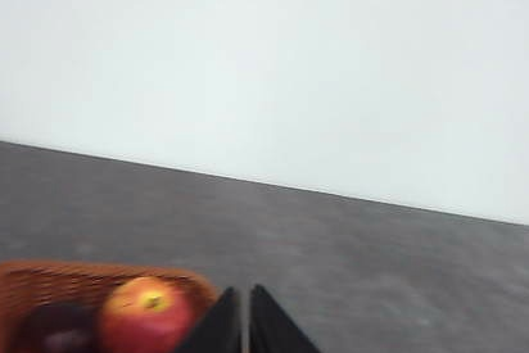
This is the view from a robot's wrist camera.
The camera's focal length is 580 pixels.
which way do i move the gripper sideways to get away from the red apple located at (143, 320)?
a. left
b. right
b. right

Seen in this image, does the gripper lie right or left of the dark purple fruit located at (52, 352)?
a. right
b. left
a. right

